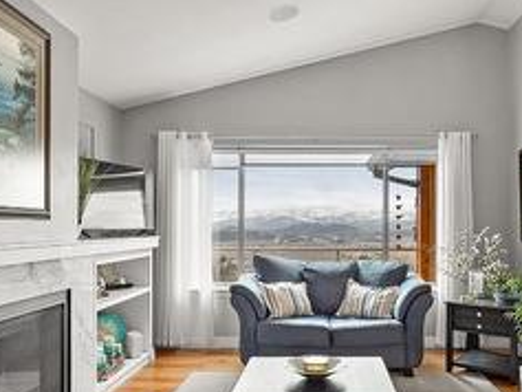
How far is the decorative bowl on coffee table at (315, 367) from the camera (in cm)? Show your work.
Edges: (290, 362), (340, 364)
True size ≈ 25.0 cm
Apparent size = √((340 - 290)² + (364 - 362)²) = 50 px
Focal length ≈ 620 px
Depth = focal length × true size / apparent size = 620 × 25.0 / 50 = 310.0 cm
